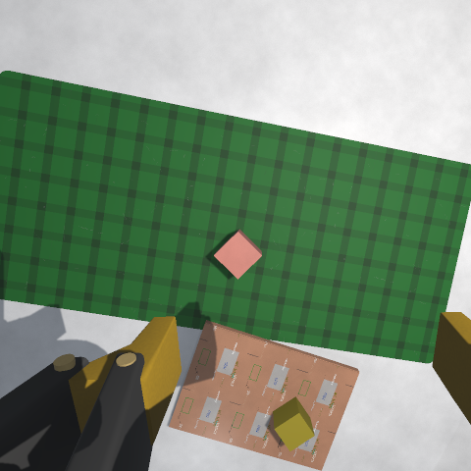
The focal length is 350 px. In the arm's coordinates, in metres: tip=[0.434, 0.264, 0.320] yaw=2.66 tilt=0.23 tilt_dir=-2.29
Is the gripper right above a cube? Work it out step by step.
Cube: pixel (238, 254)
Where the gripper would land: (269, 237)
Error right in the image ≈ -0.036 m
Error up in the image ≈ -0.015 m
Image right, in the arm's axes = (cos(yaw), sin(yaw)) = (cos(2.66), sin(2.66)) = (-0.886, 0.463)
Image up, in the arm's axes = (-sin(yaw), cos(yaw)) = (-0.463, -0.886)
Move = error right × image right + error up × image up = -0.036 × (-0.886, 0.463) + (-0.015) × (-0.463, -0.886) = (0.039, -0.003) m
Goal = tip + move = (0.434, 0.264) + (0.039, -0.003) = (0.473, 0.261) m
Distance to move = √(0.039² + (-0.003)²) = 0.039 m
Lined up (within 0.02 m)? 0.039 ≥ 0.02, so no
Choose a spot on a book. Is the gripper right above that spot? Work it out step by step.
Book: pixel (257, 386)
Where the gripper would land: (269, 237)
Error right in the image ≈ -0.019 m
Error up in the image ≈ -0.189 m
Image right, in the arm's axes = (cos(yaw), sin(yaw)) = (cos(2.66), sin(2.66)) = (-0.886, 0.463)
Image up, in the arm's axes = (-sin(yaw), cos(yaw)) = (-0.463, -0.886)
Move = error right × image right + error up × image up = -0.019 × (-0.886, 0.463) + (-0.189) × (-0.463, -0.886) = (0.104, 0.159) m
Goal = tip + move = (0.434, 0.264) + (0.104, 0.159) = (0.538, 0.423) m
Distance to move = √(0.104² + 0.159²) = 0.190 m
Lined up (within 0.02 m)? 0.190 ≥ 0.02, so no
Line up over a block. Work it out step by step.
Block: pixel (292, 424)
Where the gripper would land: (269, 237)
Error right in the image ≈ 0.023 m
Error up in the image ≈ -0.221 m
Image right, in the arm's axes = (cos(yaw), sin(yaw)) = (cos(2.66), sin(2.66)) = (-0.886, 0.463)
Image up, in the arm's axes = (-sin(yaw), cos(yaw)) = (-0.463, -0.886)
Move = error right × image right + error up × image up = 0.023 × (-0.886, 0.463) + (-0.221) × (-0.463, -0.886) = (0.082, 0.206) m
Goal = tip + move = (0.434, 0.264) + (0.082, 0.206) = (0.516, 0.470) m
Distance to move = √(0.082² + 0.206²) = 0.222 m
Lined up to begin with (within 0.02 m)? 0.222 ≥ 0.02, so no
